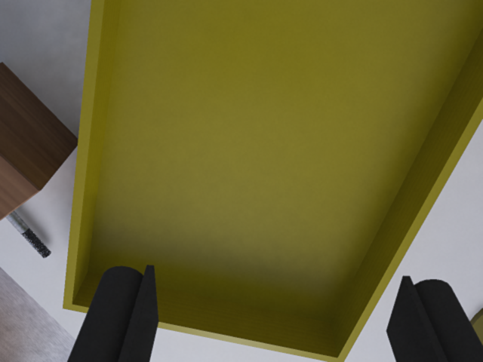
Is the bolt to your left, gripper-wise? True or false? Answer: true
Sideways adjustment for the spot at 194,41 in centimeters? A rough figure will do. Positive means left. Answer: 3
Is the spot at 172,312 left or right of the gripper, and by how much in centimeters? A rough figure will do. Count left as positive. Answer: 5
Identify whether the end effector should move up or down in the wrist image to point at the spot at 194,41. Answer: up
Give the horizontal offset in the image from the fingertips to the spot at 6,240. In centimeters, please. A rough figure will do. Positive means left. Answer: 16
